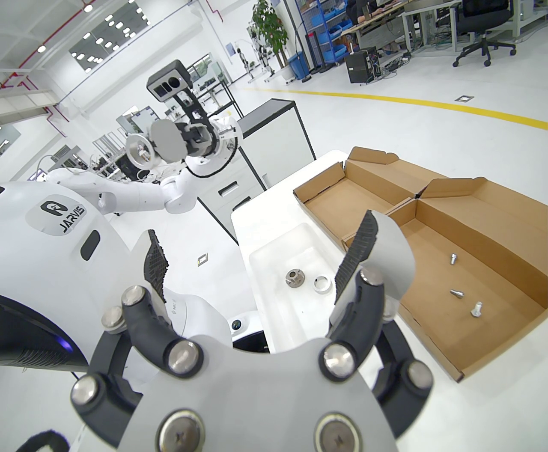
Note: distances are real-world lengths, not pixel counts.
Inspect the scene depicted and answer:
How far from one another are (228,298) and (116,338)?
162.2 cm

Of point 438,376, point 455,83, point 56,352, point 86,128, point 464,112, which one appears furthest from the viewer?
point 86,128

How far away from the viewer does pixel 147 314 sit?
68 mm

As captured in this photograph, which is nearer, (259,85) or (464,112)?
(464,112)

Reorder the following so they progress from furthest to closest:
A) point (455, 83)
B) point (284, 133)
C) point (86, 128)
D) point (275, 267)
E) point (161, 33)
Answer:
point (86, 128) > point (161, 33) > point (455, 83) > point (284, 133) > point (275, 267)

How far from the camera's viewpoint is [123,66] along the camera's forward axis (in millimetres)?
4949

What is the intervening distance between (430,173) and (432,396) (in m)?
0.68

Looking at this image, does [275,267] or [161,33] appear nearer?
[275,267]

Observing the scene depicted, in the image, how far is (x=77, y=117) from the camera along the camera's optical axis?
5287mm

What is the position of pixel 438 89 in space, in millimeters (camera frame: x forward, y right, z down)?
(2177, 2000, -1477)

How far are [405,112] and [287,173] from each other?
6.309 feet

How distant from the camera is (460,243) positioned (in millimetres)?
427

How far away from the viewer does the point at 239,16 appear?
4.64 meters

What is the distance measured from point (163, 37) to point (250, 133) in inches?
235.33

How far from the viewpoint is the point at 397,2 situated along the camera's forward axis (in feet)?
9.62

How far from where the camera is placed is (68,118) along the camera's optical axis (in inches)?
207.55

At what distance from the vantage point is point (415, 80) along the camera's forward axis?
8.389ft

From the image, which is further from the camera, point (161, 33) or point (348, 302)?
point (161, 33)

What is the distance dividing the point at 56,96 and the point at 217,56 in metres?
4.40

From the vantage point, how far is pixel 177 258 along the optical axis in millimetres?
2338

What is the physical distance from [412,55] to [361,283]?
4798mm

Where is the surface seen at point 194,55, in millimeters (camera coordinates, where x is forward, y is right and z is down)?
(5083, -1779, -4140)

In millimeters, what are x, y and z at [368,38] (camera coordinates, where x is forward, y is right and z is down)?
(3218, 1747, -3007)
